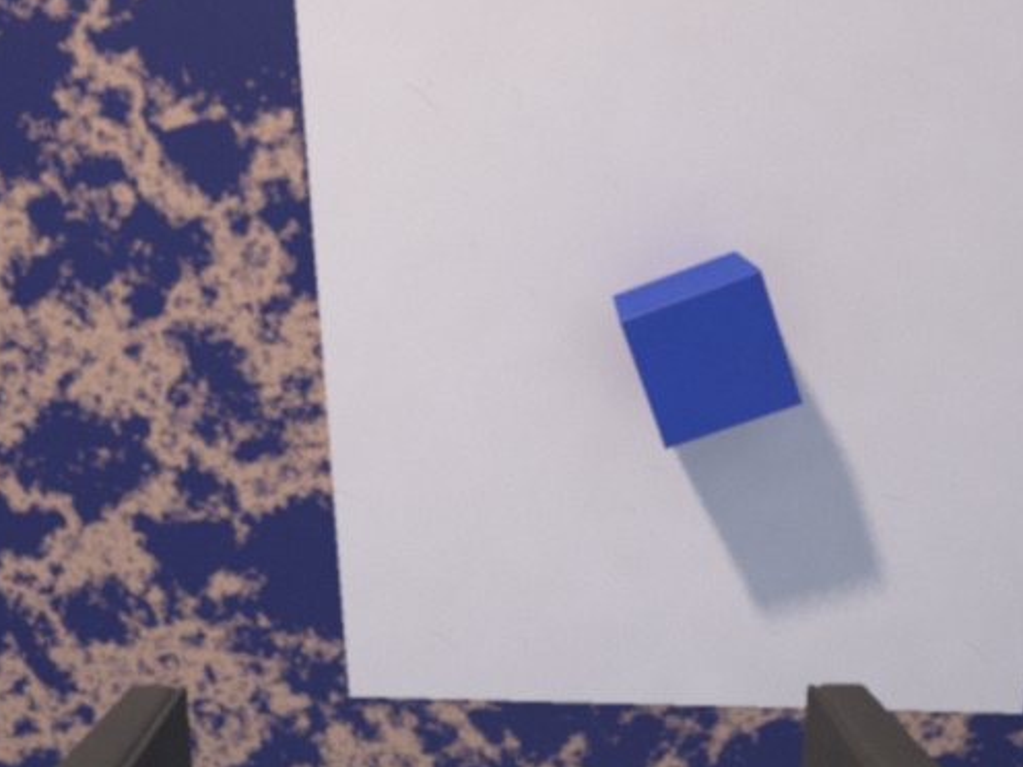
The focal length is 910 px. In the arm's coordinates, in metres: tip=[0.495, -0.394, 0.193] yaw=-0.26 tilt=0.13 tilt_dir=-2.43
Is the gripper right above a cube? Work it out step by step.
Cube: pixel (708, 349)
Where the gripper would land: (544, 315)
Error right in the picture ≈ 0.062 m
Error up in the picture ≈ -0.001 m
Picture right, in the arm's axes = (cos(yaw), sin(yaw)) = (cos(-0.26), sin(-0.26)) = (0.966, -0.257)
Picture up, in the arm's axes = (-sin(yaw), cos(yaw)) = (0.257, 0.966)
Move = error right * picture right + error up * picture up = 0.062 * (0.966, -0.257) + (-0.001) * (0.257, 0.966) = (0.060, -0.017) m
New position = tip + move = (0.495, -0.394) + (0.060, -0.017) = (0.555, -0.411) m
Distance to move = sqrt(0.060^2 + (-0.017)^2) = 0.062 m
Lined up (within 0.02 m)? 0.062 >= 0.02, so no
